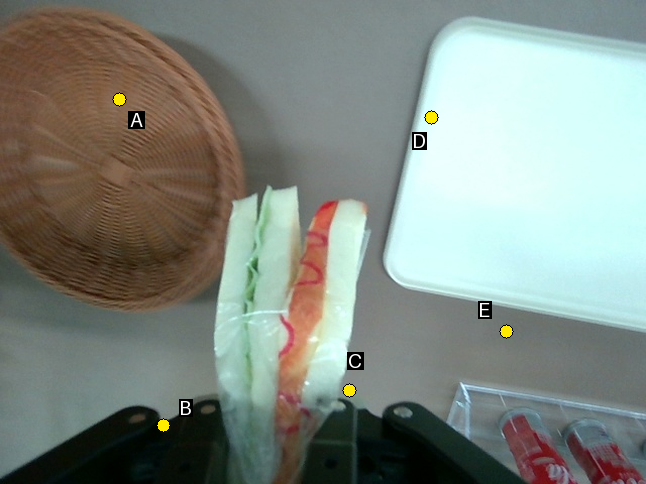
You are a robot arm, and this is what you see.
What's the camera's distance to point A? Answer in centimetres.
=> Seen from the camera, point A lies at a depth of 39.2 cm.
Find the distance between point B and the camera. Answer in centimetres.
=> From the lens, point B is about 11.2 cm away.
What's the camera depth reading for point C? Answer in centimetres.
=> The z-distance from the camera to point C is 51.2 cm.
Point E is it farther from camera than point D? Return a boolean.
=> True
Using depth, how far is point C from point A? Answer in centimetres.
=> Point A lies at a distance from point C of about 43.1 cm.
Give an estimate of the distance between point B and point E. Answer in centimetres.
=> The actual distance between point B and point E is close to 43.6 cm.
